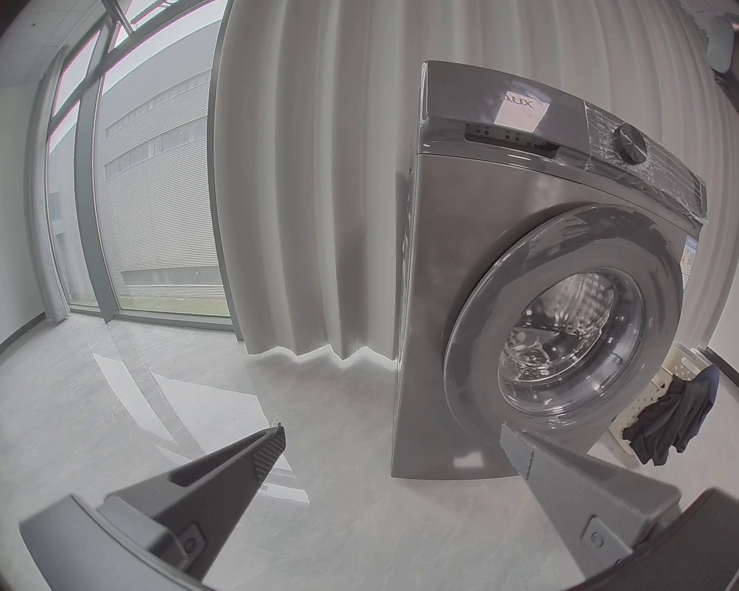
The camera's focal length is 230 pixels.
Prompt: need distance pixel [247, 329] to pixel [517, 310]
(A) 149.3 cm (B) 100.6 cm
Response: B

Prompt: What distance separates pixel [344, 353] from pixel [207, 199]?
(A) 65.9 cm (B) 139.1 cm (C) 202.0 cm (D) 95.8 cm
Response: D

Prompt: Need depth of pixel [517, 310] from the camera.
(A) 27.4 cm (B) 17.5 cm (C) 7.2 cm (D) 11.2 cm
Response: A

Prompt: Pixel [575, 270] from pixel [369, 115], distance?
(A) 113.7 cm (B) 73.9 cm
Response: B

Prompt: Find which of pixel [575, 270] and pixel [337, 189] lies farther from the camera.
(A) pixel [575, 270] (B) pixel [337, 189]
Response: B

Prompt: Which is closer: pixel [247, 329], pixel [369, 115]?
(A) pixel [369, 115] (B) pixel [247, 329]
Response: A

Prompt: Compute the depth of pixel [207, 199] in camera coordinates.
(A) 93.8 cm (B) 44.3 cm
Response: A

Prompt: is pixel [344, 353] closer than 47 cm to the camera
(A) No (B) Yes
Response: A

